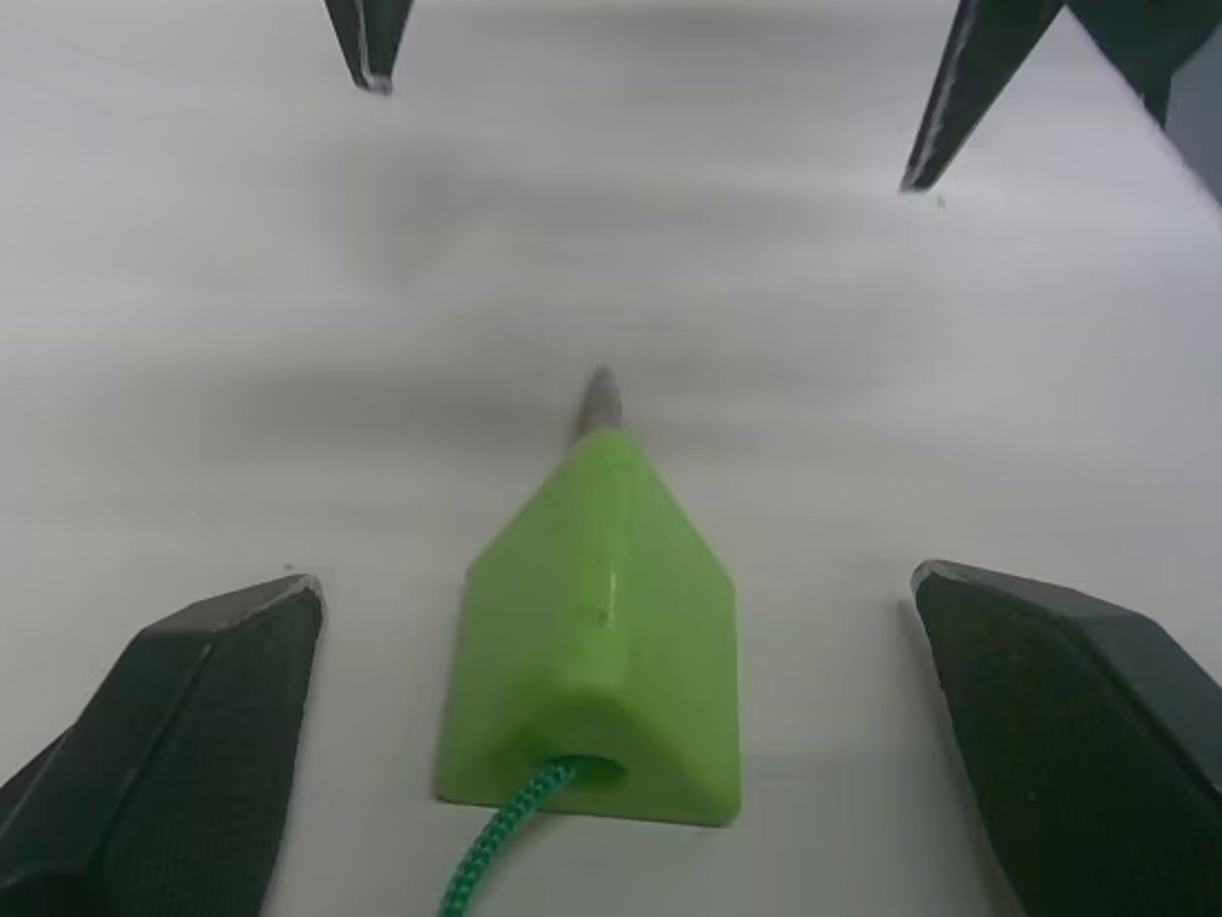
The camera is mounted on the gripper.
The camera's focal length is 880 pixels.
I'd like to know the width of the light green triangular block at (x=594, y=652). Approximately 3.0 centimetres.
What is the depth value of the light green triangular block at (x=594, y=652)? 7.3 centimetres from the camera.
